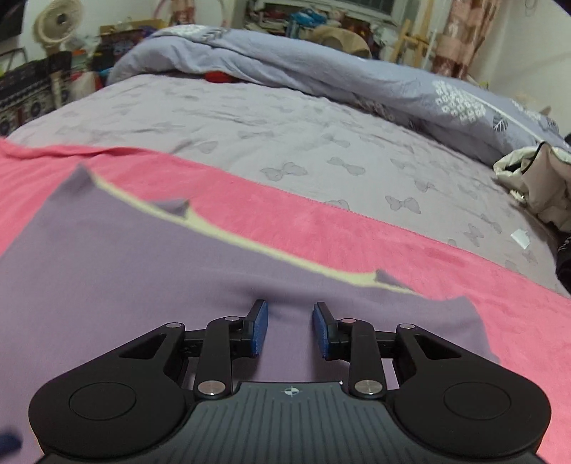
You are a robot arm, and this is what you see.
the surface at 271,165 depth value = 31.3 cm
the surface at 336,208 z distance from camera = 27.1 cm
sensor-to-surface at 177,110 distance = 40.5 cm
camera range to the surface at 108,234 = 15.6 cm
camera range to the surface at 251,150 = 33.3 cm
